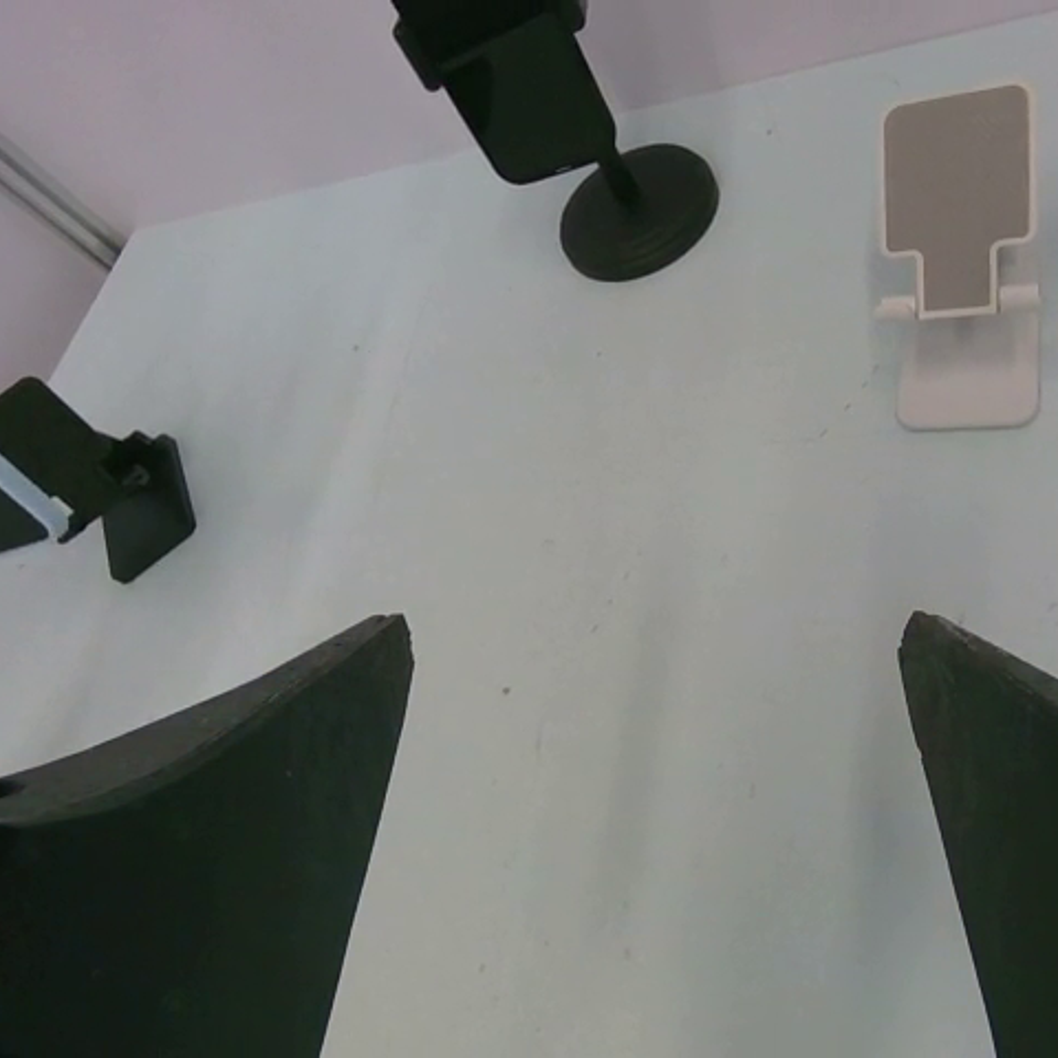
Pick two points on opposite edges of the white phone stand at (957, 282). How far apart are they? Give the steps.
True span ≈ 14.8 cm
Opposite edges: (957, 95), (957, 428)
Span in the image = 428 − 95 = 333 px
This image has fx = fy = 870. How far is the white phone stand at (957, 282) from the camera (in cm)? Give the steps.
Depth = focal length × true span / span in the image = 870 × 14.8 / 333 = 38.7 cm
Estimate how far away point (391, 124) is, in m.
0.70
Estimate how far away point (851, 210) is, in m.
0.52
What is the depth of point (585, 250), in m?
0.58
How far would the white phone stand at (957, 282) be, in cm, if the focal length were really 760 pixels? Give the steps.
Depth = focal length × true span / span in the image = 760 × 14.8 / 333 = 33.8 cm
